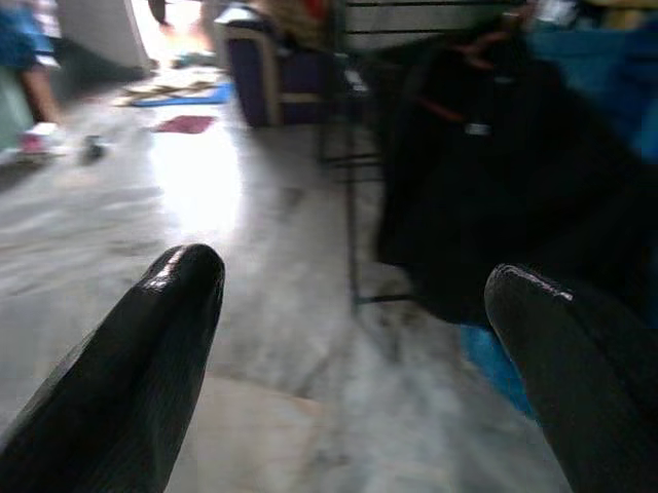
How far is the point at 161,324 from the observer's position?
6.8cm

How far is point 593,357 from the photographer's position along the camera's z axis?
6.6 cm

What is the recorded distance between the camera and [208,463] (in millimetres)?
808

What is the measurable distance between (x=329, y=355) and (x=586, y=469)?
95.3cm

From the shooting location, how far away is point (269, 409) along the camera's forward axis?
889mm

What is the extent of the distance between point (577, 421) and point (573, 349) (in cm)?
1.2

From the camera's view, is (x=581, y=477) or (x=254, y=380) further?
(x=254, y=380)

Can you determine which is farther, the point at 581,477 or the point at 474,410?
the point at 474,410

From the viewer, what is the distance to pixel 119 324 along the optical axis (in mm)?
66

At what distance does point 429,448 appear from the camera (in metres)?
0.833

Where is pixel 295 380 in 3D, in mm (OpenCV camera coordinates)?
(-86, 307, 941)

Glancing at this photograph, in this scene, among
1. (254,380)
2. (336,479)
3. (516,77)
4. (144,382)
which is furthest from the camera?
(254,380)

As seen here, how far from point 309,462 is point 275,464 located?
0.222 feet

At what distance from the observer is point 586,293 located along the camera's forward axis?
0.077 meters

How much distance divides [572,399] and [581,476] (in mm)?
12

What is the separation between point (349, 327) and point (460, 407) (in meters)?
0.317

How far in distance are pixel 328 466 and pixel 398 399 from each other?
0.666 ft

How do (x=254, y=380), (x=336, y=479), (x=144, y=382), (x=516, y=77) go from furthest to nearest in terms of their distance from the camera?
(x=254, y=380)
(x=336, y=479)
(x=516, y=77)
(x=144, y=382)

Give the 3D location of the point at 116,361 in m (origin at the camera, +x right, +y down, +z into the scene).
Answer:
(-0.031, 0.017, 0.060)

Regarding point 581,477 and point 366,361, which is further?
point 366,361

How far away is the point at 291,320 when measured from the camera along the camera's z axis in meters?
1.079

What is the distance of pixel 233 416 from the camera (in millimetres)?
877

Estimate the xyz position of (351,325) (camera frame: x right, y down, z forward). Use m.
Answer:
(0.043, 0.206, 1.066)
